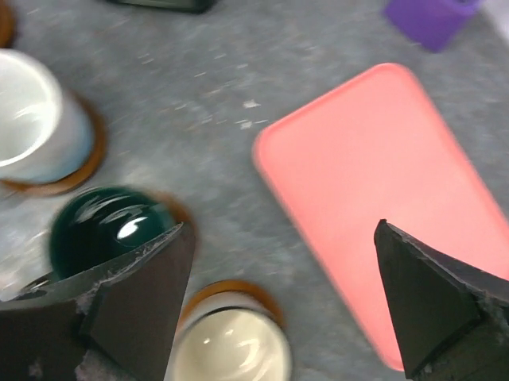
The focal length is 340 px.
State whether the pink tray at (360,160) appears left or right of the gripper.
Right.
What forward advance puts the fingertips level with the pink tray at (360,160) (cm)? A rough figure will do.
~20 centimeters.
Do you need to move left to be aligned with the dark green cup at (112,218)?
Yep.
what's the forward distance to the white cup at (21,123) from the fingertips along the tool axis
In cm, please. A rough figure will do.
~17 centimeters.
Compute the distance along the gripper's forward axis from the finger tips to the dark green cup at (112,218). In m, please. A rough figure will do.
~0.08 meters.
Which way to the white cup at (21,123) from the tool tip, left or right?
Left.
